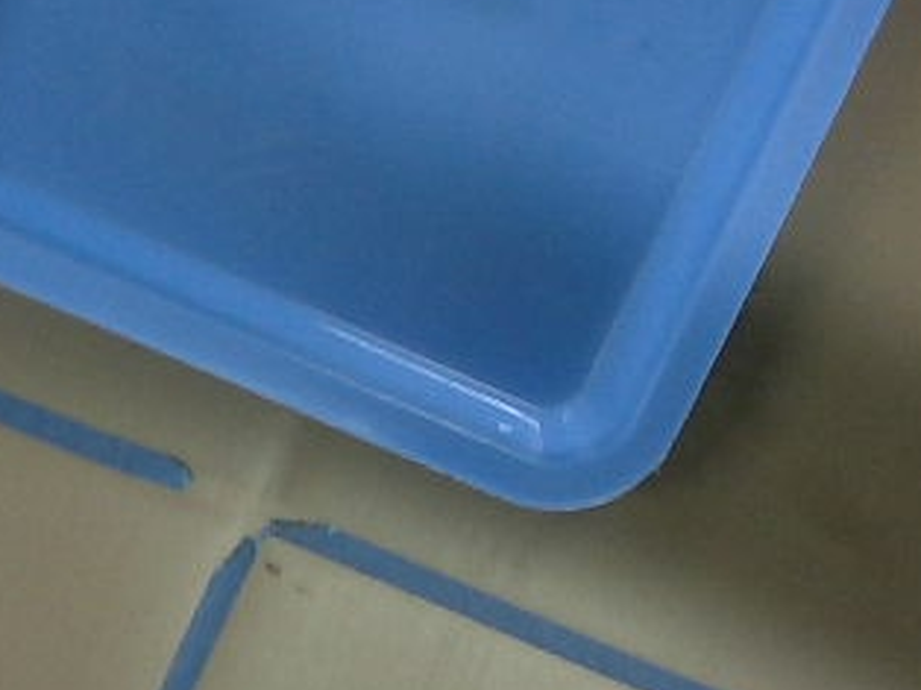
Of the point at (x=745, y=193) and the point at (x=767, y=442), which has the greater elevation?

It's the point at (x=745, y=193).

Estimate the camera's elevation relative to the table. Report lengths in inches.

It's 16.7 inches up.

